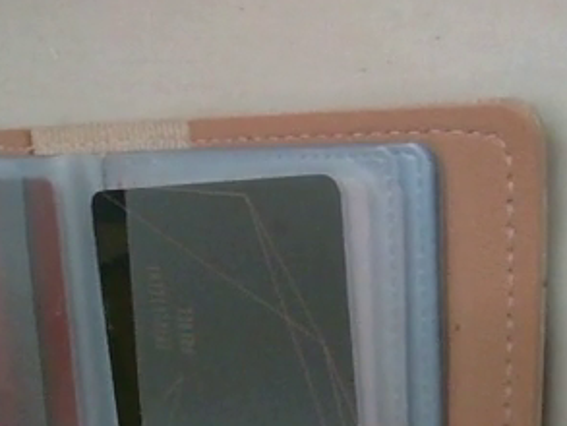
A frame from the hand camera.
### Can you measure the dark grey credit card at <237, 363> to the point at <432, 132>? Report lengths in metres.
Approx. 0.046 m

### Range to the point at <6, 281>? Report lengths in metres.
Approx. 0.151 m

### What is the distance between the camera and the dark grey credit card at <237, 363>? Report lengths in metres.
Approx. 0.117 m

